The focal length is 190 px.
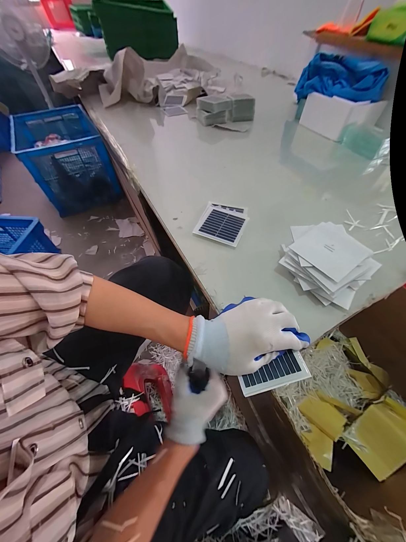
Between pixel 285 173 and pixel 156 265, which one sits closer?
pixel 156 265

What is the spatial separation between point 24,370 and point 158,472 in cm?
21.4

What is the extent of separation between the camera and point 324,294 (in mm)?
316

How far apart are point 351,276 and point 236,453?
1.264 ft

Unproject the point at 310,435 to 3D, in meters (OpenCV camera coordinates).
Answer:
(0.328, 0.502, 0.593)

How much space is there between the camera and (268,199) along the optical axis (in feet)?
3.67

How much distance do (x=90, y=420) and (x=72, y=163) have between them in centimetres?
175.1

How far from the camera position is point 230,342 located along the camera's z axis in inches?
9.28

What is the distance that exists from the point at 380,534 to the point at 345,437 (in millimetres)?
270

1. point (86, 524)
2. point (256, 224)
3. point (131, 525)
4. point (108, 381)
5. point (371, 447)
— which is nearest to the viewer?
point (131, 525)

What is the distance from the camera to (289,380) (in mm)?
250

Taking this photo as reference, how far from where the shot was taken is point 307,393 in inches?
25.35

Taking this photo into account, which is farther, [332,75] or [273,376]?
[332,75]

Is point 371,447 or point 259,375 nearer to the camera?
point 259,375

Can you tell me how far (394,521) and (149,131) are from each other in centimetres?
142.1

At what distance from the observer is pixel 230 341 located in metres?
0.24

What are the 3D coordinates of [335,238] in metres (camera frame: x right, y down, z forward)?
(0.221, -0.054, 0.324)

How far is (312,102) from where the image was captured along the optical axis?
71.3cm

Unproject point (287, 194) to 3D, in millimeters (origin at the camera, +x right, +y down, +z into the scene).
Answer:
(456, -414, 1044)

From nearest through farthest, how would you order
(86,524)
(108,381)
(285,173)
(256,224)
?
(86,524), (108,381), (285,173), (256,224)

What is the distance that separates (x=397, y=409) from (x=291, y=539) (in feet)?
1.62

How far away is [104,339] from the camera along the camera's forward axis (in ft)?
1.29

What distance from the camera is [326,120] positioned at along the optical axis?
683mm
